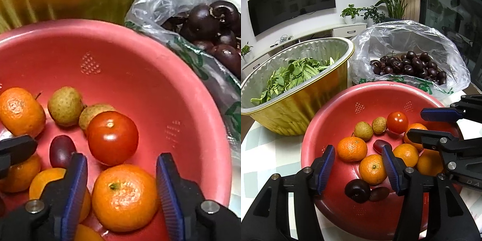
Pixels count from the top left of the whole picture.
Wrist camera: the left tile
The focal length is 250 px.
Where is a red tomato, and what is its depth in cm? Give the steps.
Position in the image: (113, 137)
Edges: (88, 145), (138, 130)
Size in the image = sqrt((138 - 88)**2 + (145 - 130)**2) = 52 px
Real size ~ 3.1 cm
Distance = focal length * real size / size in the image = 250 * 3.1 / 52 = 14.9 cm
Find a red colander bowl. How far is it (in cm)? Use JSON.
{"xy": [185, 75], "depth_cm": 13.9}
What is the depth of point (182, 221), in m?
0.069
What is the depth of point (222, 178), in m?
0.104
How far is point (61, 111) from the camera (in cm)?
17.1
